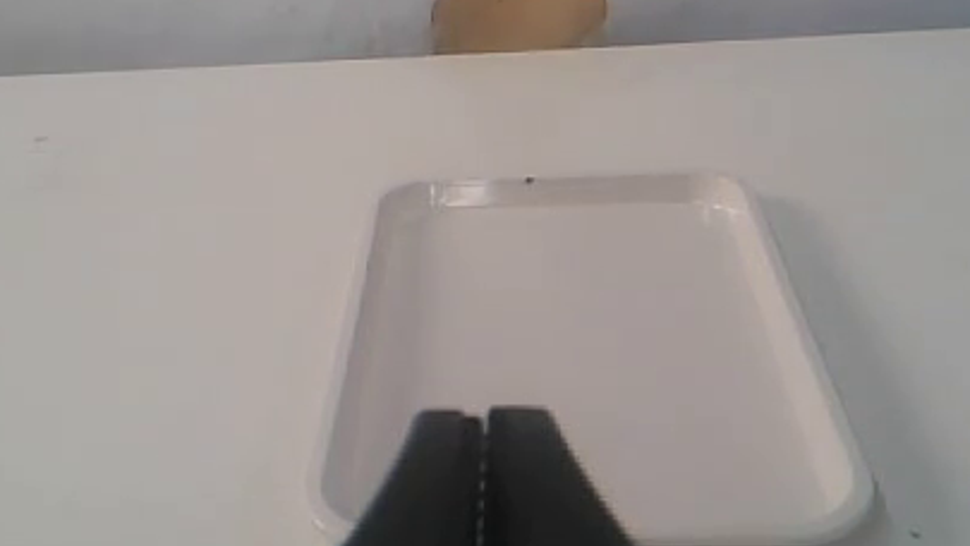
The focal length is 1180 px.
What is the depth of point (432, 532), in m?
0.089
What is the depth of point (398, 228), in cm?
53.8
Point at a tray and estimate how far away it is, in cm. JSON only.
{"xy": [597, 322], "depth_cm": 46.8}
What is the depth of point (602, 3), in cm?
73.0
